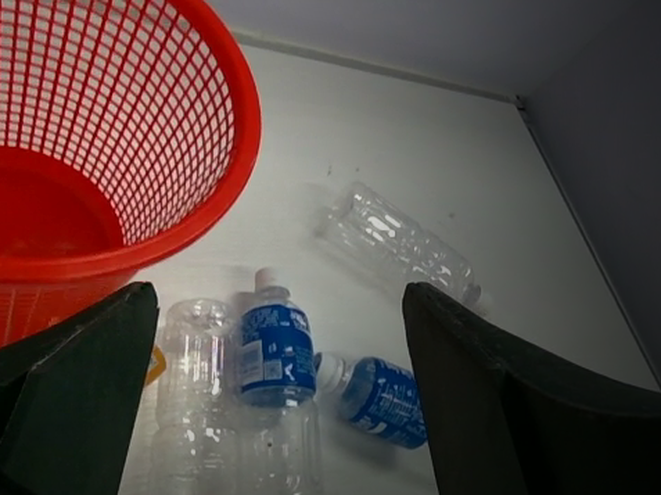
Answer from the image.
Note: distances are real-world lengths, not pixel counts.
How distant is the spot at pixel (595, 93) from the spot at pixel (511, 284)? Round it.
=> ~0.43 m
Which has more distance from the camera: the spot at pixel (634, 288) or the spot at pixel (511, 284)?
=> The spot at pixel (634, 288) is further.
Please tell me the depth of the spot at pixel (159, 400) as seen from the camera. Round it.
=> The depth is 0.42 m.
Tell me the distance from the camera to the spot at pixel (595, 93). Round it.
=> 0.92 m, roughly.
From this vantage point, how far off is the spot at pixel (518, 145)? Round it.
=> Roughly 0.90 m from the viewpoint.
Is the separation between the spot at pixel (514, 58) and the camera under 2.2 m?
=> Yep.
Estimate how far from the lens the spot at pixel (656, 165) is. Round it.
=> Close to 0.84 m.
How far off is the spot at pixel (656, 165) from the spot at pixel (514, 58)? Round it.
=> Roughly 0.28 m in a straight line.
